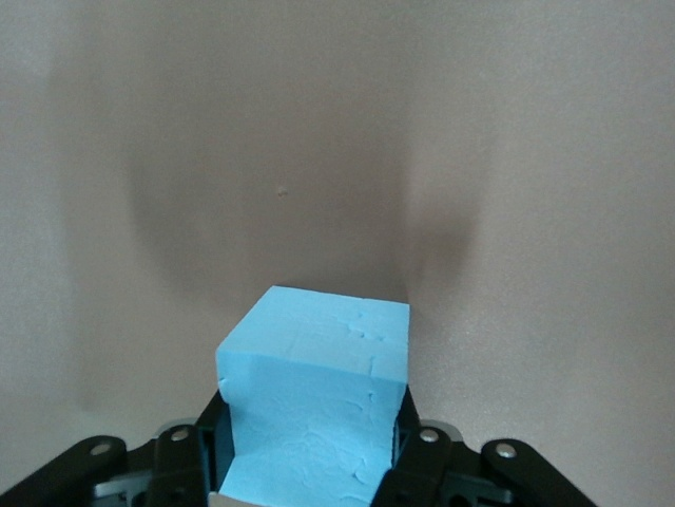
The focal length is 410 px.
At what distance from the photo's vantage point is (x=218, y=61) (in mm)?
160

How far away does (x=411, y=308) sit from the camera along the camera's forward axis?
6.80 inches

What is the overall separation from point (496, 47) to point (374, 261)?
3.53 inches

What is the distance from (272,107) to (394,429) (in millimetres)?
126

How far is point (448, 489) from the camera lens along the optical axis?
0.100m

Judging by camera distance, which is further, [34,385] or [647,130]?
[34,385]

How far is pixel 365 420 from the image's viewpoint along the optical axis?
127 millimetres

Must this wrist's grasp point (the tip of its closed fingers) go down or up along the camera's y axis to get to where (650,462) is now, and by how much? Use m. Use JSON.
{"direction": "down", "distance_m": 0.024}

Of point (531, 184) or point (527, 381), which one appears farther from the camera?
point (527, 381)

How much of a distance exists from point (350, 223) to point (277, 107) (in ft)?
0.177

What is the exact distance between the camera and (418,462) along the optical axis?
0.100m

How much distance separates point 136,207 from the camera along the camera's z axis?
0.182m

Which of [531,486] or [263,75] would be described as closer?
[531,486]

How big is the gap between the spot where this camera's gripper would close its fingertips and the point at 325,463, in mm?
32

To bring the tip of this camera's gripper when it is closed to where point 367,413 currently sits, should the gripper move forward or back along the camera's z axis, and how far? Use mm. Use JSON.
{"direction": "back", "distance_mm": 38}

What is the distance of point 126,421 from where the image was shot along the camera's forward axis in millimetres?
218

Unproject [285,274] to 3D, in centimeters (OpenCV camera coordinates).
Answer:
(-2.4, 0.7, 17.8)

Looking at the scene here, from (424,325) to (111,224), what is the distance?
149mm

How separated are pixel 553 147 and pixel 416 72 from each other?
0.186 feet

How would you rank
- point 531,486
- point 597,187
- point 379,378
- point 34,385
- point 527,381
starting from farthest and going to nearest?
point 34,385
point 527,381
point 597,187
point 379,378
point 531,486

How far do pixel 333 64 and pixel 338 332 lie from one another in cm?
9.9

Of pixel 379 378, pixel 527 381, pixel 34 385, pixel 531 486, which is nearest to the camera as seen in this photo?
pixel 531 486

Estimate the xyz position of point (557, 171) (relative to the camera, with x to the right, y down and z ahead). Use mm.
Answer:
(79, -32, 149)

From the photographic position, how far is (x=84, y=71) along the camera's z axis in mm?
170

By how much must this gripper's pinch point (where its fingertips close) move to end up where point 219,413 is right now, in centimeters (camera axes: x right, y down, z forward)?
(-2.8, -1.3, -3.4)

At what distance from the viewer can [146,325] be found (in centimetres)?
19.9

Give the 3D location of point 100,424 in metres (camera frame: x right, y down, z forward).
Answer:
(-0.131, 0.091, 0.222)
